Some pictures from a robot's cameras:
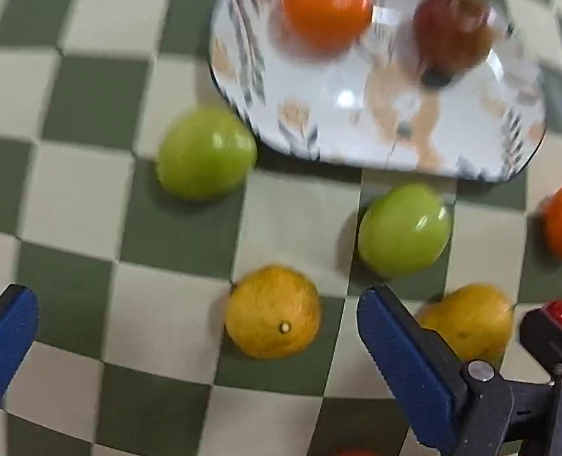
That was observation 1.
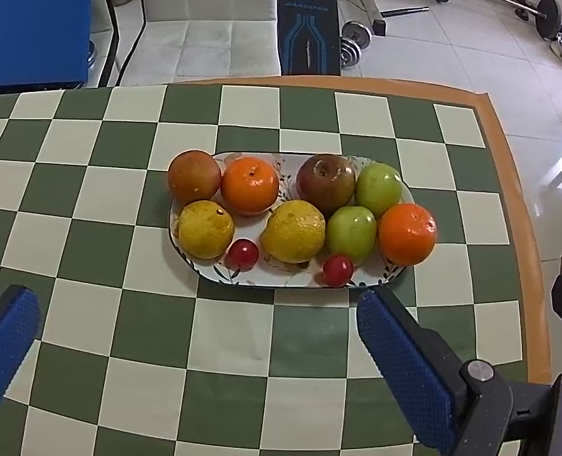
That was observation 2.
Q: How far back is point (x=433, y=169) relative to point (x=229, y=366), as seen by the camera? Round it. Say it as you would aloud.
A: Twelve centimetres
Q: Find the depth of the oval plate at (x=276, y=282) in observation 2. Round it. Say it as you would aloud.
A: Thirty-eight centimetres
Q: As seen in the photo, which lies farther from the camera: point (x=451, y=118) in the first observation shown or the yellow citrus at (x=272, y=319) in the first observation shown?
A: Point (x=451, y=118) in the first observation shown
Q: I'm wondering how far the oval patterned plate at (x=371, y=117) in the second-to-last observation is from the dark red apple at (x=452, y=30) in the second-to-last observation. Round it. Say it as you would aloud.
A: Nine centimetres
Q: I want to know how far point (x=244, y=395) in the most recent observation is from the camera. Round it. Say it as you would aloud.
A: Thirty-five centimetres
